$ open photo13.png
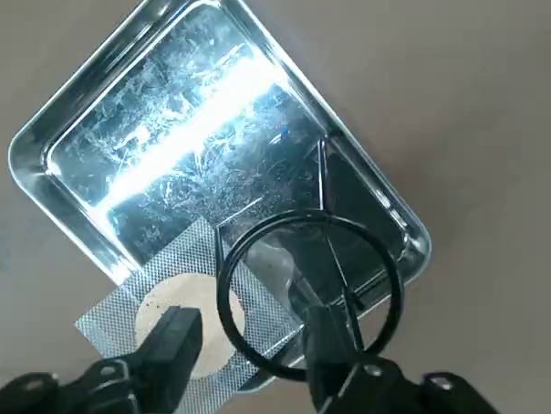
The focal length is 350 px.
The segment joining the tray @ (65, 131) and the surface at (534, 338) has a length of 40.6 cm.
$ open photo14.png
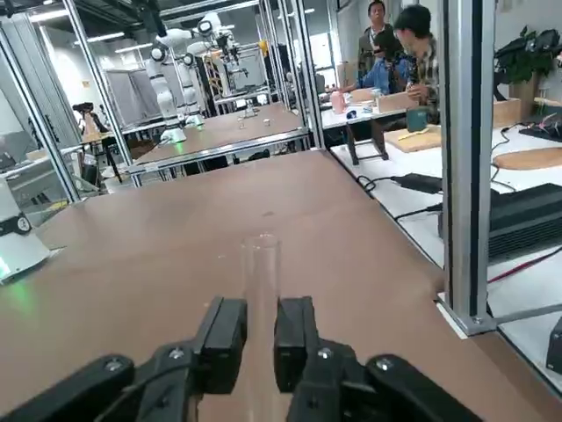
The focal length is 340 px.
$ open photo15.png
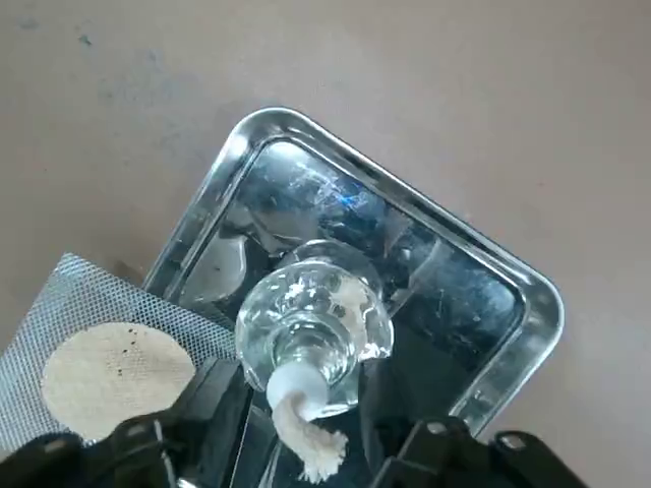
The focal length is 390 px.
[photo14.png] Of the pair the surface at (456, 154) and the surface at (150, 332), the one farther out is the surface at (150, 332).
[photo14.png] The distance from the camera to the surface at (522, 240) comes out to 56.6 cm.
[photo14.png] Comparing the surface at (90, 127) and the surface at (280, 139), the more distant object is the surface at (90, 127).
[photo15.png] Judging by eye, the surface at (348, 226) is 22.6 cm from the camera.
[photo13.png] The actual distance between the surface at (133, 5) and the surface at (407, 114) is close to 20.7 cm.
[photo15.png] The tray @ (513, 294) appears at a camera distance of 22.4 cm.
